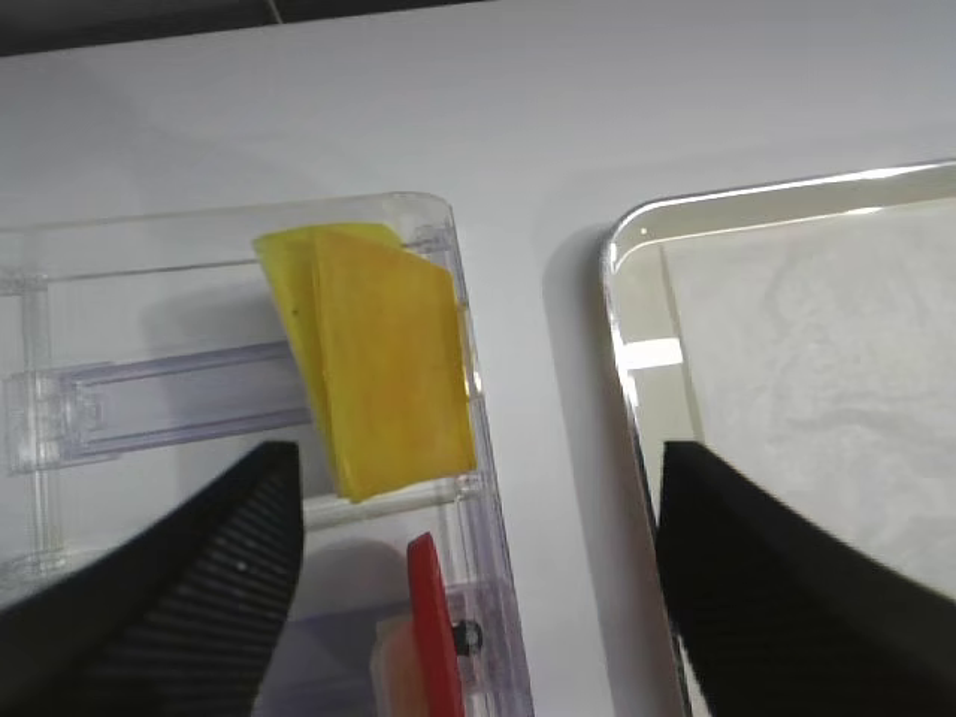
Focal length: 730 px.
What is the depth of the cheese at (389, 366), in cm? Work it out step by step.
Physical span: about 9.1 cm
Edge pixels: (340, 223), (428, 480)
Span in pixels = sqrt((428 - 340)^2 + (480 - 223)^2) = 272 px
Depth = focal length * physical span / span in pixels = 730 * 9.1 / 272 = 24.4 cm
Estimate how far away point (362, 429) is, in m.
0.222
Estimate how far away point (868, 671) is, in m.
0.061
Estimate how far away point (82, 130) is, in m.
0.317
